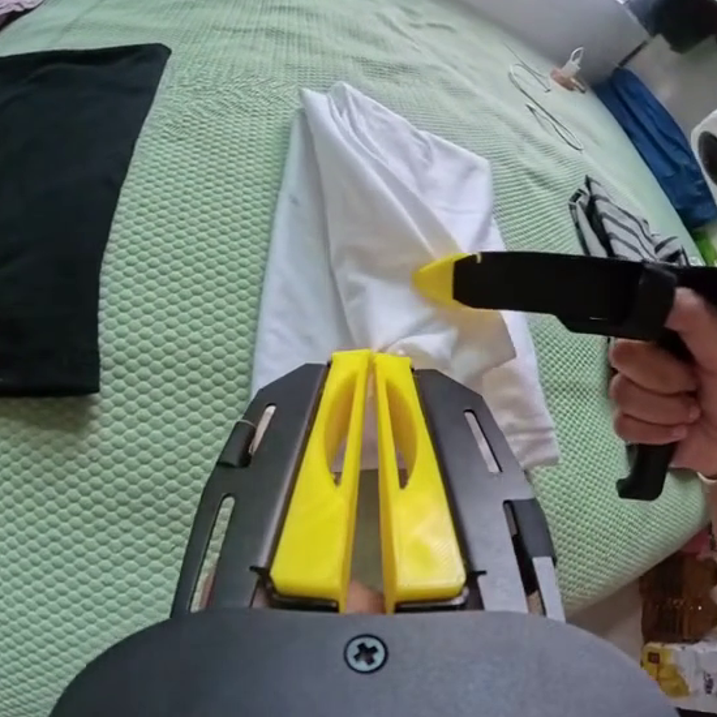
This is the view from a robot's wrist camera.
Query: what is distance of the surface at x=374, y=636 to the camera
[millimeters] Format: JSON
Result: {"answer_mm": 47}
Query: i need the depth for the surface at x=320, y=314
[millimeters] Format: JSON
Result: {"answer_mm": 210}
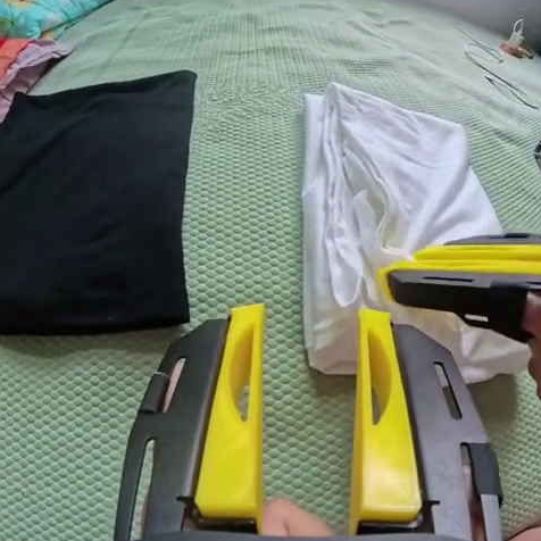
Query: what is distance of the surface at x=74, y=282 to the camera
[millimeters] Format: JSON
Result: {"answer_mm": 194}
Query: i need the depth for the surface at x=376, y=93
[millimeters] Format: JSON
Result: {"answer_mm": 372}
